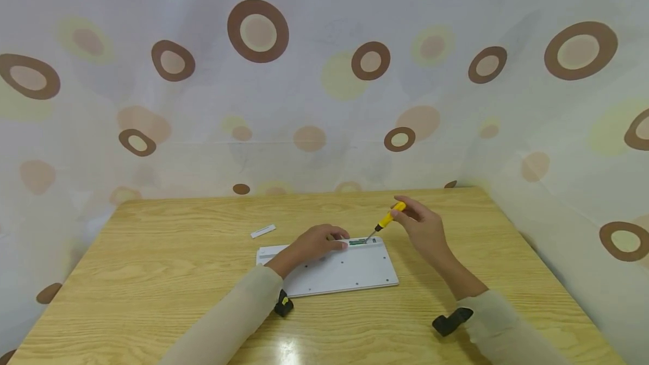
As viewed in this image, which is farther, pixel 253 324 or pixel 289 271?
pixel 289 271

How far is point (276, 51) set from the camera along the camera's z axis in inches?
19.03

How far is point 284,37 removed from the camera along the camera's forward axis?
18.47 inches

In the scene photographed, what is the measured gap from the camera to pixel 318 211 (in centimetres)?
69.2

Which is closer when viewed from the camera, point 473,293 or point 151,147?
point 473,293

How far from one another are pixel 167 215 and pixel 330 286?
1.486 feet

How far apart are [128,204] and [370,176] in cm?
64.0

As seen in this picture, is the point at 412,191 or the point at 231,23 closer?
the point at 231,23

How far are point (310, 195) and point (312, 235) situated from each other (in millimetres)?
217

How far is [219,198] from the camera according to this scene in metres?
0.712

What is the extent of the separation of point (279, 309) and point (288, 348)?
0.068m

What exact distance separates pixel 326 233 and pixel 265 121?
0.966 feet

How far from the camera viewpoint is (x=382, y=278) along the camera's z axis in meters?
0.531

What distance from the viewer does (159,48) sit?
457 millimetres

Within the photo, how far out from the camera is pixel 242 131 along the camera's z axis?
0.595 m

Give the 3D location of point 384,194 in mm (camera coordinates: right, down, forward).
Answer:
(166, 37, 741)

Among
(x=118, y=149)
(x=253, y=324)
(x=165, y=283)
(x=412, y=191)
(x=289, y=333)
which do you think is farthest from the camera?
(x=412, y=191)

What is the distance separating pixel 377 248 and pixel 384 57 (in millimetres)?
425

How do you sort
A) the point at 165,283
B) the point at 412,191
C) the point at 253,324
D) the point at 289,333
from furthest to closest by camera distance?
the point at 412,191
the point at 165,283
the point at 289,333
the point at 253,324

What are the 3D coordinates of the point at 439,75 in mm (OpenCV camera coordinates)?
(231, -236, 543)

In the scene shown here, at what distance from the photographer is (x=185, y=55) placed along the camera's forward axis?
1.540ft

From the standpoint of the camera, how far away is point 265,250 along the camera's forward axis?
574 mm

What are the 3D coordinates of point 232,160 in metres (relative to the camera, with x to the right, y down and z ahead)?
(-0.221, -0.058, 0.646)
